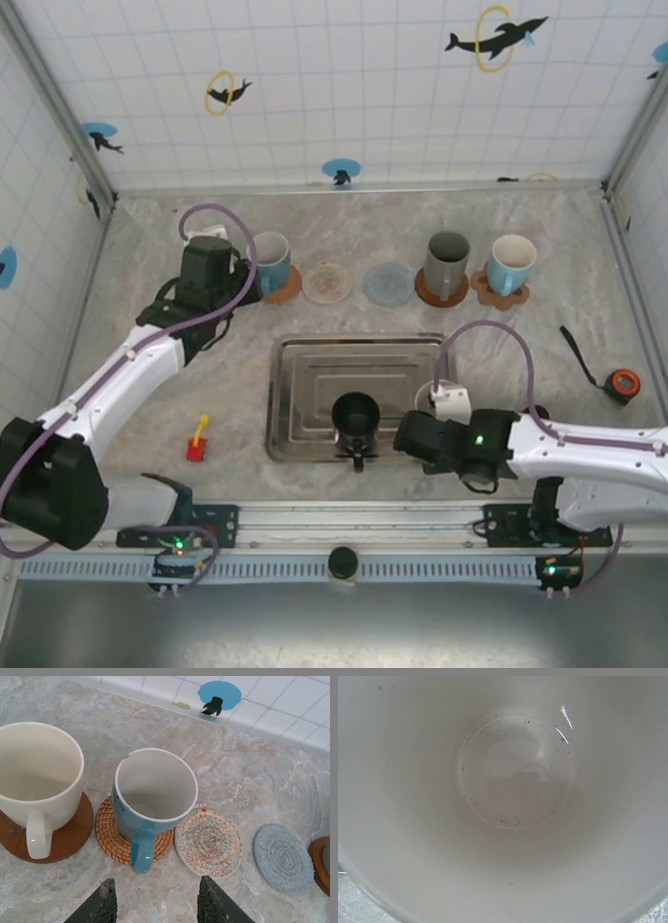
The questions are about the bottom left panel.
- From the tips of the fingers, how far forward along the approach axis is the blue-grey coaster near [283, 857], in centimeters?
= 21.0
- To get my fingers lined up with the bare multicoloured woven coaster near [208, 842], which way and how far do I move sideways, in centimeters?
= 7.5 to the right
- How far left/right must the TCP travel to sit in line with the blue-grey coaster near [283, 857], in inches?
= 7.8 to the right
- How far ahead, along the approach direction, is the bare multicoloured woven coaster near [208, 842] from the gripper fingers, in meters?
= 0.199
